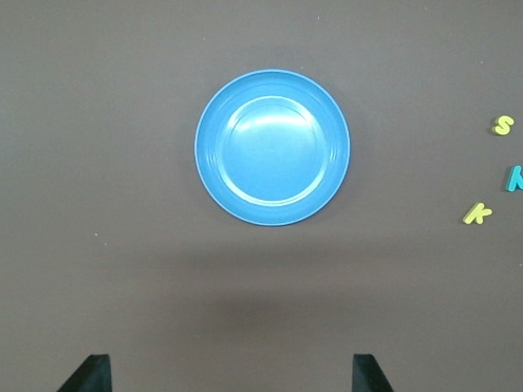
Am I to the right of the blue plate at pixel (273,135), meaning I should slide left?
no
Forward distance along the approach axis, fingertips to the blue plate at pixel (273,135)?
about 38.4 centimeters
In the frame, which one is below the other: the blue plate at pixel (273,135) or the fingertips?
the fingertips
